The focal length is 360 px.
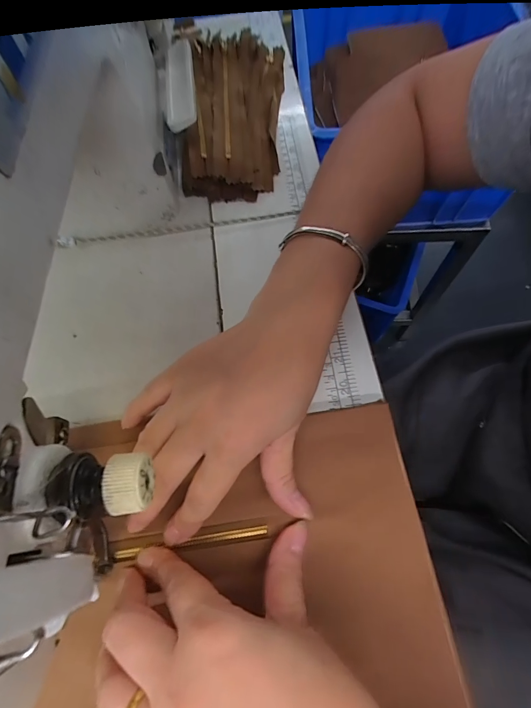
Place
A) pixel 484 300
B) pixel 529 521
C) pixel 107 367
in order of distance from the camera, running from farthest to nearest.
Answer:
pixel 484 300, pixel 529 521, pixel 107 367

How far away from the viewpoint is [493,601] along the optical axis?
11.10 inches

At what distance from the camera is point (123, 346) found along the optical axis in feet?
0.941

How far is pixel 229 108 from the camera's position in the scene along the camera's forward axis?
352 mm

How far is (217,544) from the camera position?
22.6 centimetres

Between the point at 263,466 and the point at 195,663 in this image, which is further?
the point at 263,466

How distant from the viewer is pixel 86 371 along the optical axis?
27.9 centimetres

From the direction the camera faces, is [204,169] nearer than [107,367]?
No

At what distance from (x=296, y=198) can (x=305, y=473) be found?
0.809 ft

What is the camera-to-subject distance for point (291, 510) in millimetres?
220

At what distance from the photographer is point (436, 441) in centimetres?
40.7

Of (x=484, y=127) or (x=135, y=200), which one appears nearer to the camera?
(x=484, y=127)

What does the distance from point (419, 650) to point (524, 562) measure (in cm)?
16.5

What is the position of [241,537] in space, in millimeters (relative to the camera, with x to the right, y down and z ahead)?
(-15, 116, 226)

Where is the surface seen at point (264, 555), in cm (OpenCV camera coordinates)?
(-0.1, 12.5, 22.2)

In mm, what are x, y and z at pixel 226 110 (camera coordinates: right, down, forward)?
(-38, -240, 352)

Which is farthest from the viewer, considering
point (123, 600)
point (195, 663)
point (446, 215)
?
point (446, 215)

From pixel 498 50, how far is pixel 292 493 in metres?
0.306

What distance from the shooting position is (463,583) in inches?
11.58

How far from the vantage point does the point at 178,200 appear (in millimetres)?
336

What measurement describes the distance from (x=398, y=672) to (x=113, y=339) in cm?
28.6

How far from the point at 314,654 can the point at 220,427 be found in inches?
4.22

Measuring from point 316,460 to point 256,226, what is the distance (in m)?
0.213
